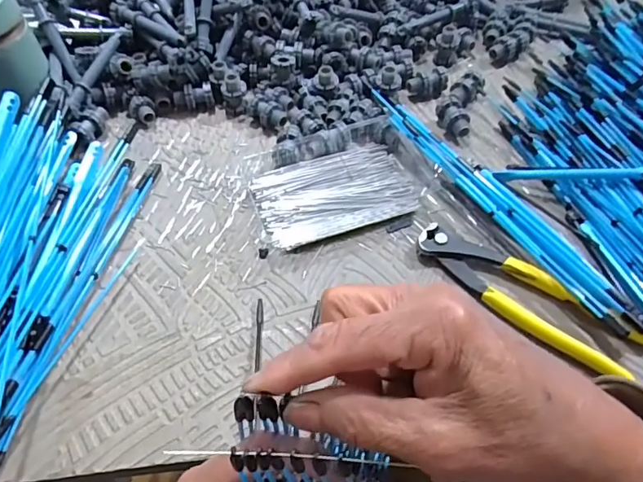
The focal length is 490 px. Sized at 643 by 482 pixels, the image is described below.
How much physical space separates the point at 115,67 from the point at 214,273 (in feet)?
0.783

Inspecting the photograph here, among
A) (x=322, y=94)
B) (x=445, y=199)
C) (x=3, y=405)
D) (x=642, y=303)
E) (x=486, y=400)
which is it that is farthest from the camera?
(x=322, y=94)

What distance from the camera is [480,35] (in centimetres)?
53.7

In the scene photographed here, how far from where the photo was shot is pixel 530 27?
52.4 centimetres

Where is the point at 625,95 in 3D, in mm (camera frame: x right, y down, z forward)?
(256, -123, 421)

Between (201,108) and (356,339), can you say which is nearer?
(356,339)

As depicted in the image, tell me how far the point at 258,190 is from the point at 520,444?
309 millimetres

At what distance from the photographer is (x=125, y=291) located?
0.371 meters

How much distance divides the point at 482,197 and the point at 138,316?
27.8 centimetres

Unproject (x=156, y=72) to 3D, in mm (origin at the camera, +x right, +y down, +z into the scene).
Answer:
(-156, -158, 462)

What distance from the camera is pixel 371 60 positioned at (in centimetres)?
48.7

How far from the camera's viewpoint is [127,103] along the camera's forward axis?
1.557 ft

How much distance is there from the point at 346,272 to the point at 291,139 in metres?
0.135

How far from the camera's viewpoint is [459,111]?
1.469ft

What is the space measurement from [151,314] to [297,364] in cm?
21.1

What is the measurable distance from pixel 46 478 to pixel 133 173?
24.7 cm

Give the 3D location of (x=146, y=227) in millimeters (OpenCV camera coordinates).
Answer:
(-145, -11, 406)

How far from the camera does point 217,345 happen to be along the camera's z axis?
0.345m

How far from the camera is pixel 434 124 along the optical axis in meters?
0.470

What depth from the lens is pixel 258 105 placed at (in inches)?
18.23

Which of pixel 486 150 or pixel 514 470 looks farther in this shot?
pixel 486 150

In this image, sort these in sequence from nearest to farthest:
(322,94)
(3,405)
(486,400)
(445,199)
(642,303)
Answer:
(486,400), (3,405), (642,303), (445,199), (322,94)

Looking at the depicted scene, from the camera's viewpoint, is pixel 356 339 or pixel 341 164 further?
pixel 341 164
